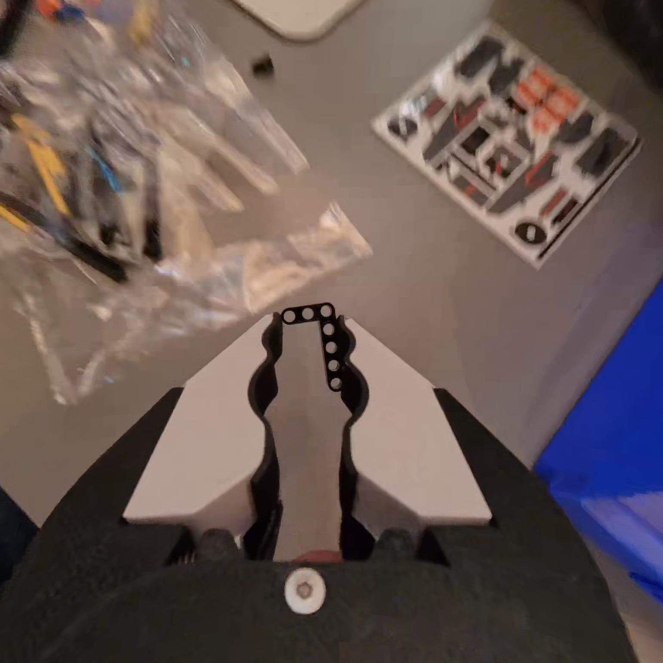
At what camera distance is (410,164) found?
10.71 inches

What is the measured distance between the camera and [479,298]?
249 mm

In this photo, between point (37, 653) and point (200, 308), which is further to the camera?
point (200, 308)

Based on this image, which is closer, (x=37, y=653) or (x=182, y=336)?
(x=37, y=653)

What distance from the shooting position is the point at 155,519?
0.191ft

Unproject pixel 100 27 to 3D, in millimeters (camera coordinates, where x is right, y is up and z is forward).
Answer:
(-180, 232, 271)

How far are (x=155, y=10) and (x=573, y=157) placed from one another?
34.7cm

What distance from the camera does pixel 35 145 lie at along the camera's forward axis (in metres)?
0.235

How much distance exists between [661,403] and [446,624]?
0.605ft

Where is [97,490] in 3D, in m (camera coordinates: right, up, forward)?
(-0.046, -0.031, 0.062)

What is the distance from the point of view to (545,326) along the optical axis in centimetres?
24.9

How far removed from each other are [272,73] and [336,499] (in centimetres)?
31.3

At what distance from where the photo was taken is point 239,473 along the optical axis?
67 mm

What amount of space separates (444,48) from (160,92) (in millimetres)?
229

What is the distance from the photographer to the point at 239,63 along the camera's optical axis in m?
0.278

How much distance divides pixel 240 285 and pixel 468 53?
0.890 feet

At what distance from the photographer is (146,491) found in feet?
0.205

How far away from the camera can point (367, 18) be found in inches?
12.00

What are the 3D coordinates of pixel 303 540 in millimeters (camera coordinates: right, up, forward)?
(-17, -123, 193)

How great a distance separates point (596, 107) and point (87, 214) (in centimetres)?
39.6
